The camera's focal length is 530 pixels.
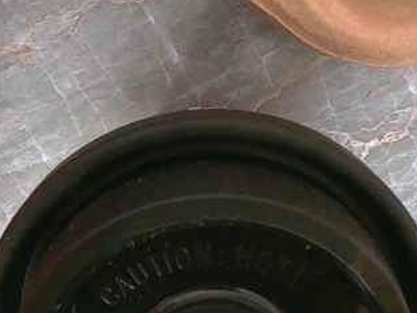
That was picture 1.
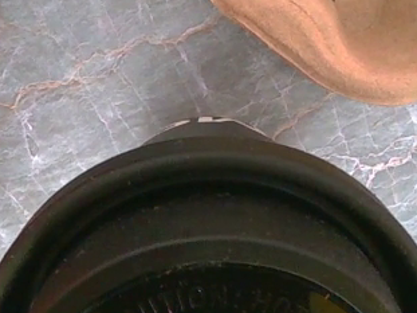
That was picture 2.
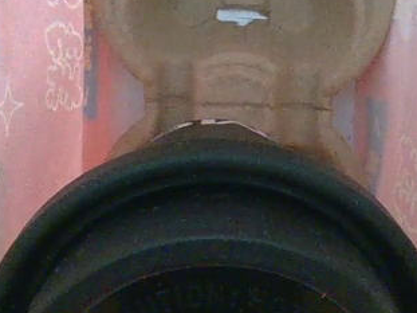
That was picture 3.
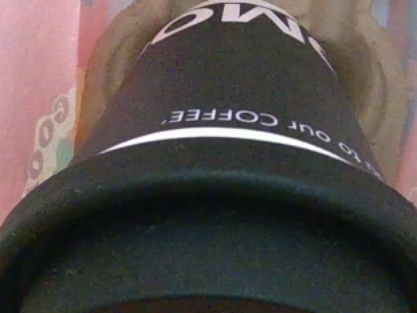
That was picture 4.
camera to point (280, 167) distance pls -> 7.5 cm
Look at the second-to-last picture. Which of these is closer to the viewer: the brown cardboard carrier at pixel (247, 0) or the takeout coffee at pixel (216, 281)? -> the takeout coffee
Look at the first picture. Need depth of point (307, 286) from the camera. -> 8.4 cm
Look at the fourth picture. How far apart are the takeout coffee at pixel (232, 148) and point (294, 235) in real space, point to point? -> 1.6 cm
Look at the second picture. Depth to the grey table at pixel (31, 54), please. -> 22.0 cm
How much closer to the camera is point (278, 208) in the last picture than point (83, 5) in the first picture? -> 11.5 cm
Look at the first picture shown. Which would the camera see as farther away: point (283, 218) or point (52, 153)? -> point (52, 153)
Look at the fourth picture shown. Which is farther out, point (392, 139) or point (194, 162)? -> point (392, 139)
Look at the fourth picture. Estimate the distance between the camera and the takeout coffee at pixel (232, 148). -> 7.8 cm
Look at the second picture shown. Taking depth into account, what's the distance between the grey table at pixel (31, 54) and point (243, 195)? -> 16.3 cm
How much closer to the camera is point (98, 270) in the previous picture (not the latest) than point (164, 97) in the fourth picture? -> 2.9 cm
